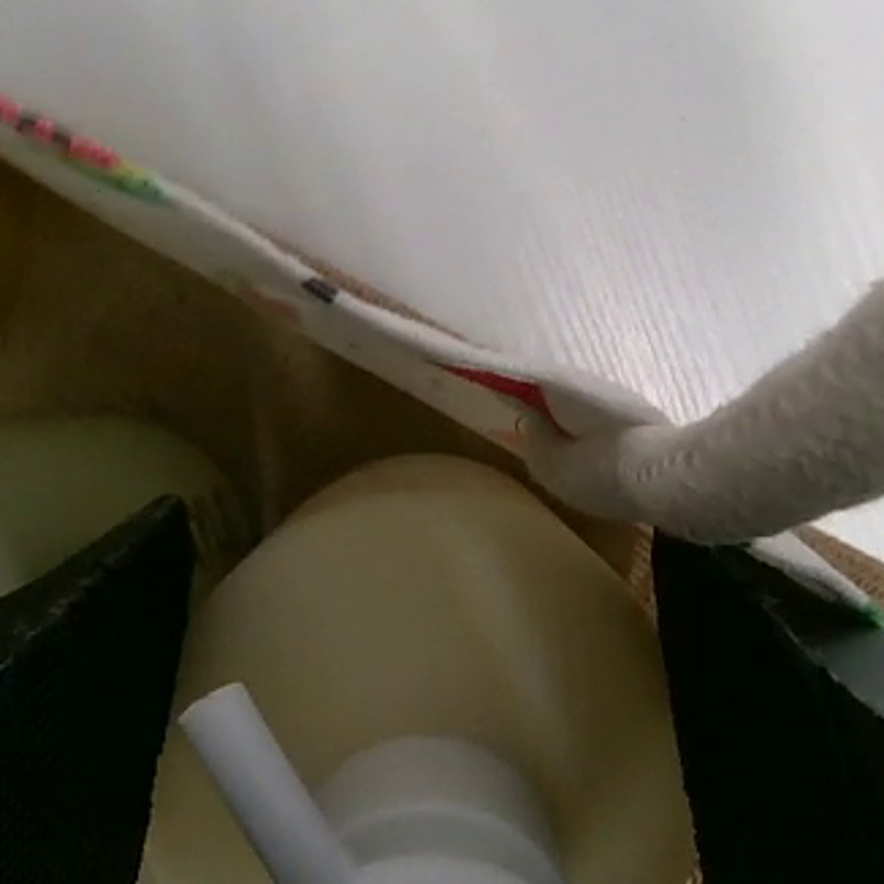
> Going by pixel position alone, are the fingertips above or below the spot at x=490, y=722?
above
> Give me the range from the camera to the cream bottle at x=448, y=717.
13.2 cm
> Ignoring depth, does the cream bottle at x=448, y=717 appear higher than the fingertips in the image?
no
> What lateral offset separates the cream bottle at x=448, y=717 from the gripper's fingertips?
0.4 cm to the right
